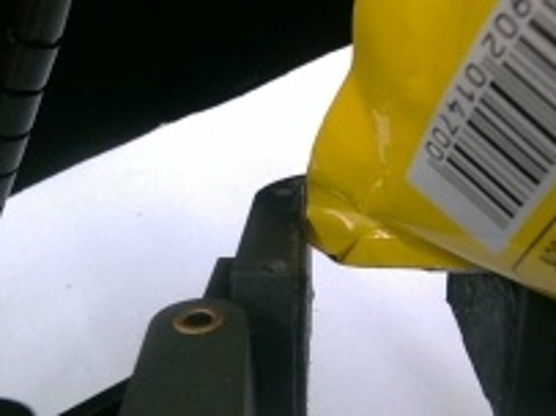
The camera depth at the point at (53, 179) is 37.0 cm.
The range from the camera to the point at (80, 392) is 26.4 cm.
The point at (53, 179) and the point at (80, 392) are 15.2 cm apart.
Between the point at (1, 354) and the point at (516, 192), the greater distance from the camera belongs to the point at (1, 354).
The point at (401, 286) and the point at (72, 184) are 20.6 cm apart.
Of the point at (72, 184) and the point at (401, 286), the camera is closer to the point at (401, 286).
